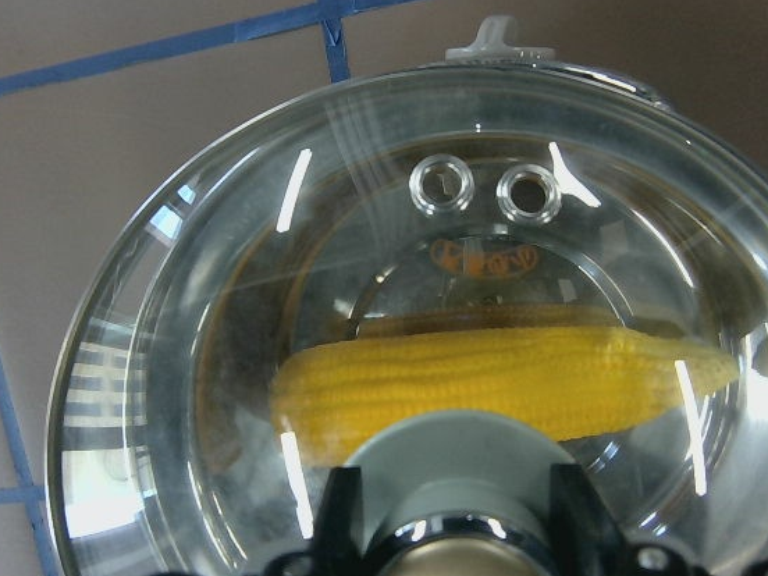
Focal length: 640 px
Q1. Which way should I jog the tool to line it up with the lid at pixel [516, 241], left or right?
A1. Right.

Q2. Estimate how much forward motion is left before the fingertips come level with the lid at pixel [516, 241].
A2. 10.1 cm.

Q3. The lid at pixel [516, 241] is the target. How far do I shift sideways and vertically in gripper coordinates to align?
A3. Right: 3.1 cm; up: 5.8 cm.

